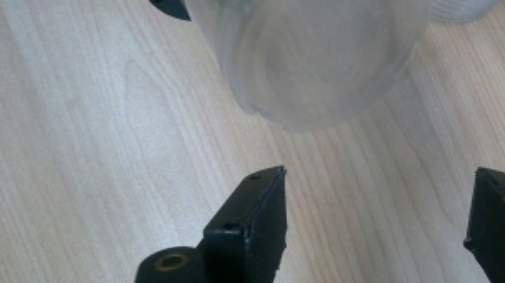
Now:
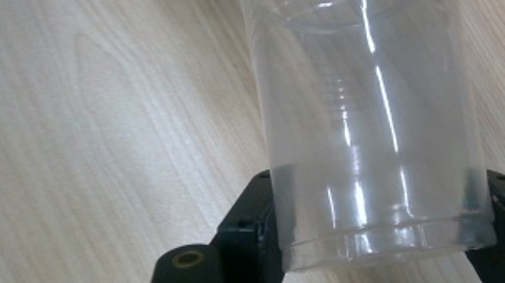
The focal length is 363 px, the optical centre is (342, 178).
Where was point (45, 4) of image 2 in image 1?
[103, 30]
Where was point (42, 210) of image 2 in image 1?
[81, 210]
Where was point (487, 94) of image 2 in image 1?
[468, 153]
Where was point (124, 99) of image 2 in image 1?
[162, 121]
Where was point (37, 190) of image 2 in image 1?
[78, 192]
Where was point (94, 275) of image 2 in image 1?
[120, 271]
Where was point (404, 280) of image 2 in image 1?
out of view
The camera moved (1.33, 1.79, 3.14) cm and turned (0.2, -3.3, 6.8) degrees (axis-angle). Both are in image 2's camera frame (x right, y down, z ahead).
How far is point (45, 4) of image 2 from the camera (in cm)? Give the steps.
Same point in image 1: (103, 30)
Lens distortion: small
Corrected for the turn = (103, 30) rotated by (-0.2, 3.3, -6.8) degrees = (117, 64)
Shift in x = 117 - 45 = 72 px
Pixels from centre = 117 - 342 = -225 px
Depth = (focal length * move right - pixels from centre * move ahead) / shift = (363 * 1.33 - (-225) * 3.14) / 72 = (482.79 - (-706.5)) / 72 = 1189.29 / 72 = 16.5 cm
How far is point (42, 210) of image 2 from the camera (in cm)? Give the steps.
Same point in image 1: (81, 210)
Lens distortion: small
Corrected for the turn = (81, 210) rotated by (-0.2, 3.3, -6.8) degrees = (117, 238)
Shift in x = 117 - 42 = 75 px
Pixels from centre = 117 - 342 = -225 px
Depth = (focal length * move right - pixels from centre * move ahead) / shift = (363 * 1.33 - (-225) * 3.14) / 75 = (482.79 - (-706.5)) / 75 = 1189.29 / 75 = 15.9 cm
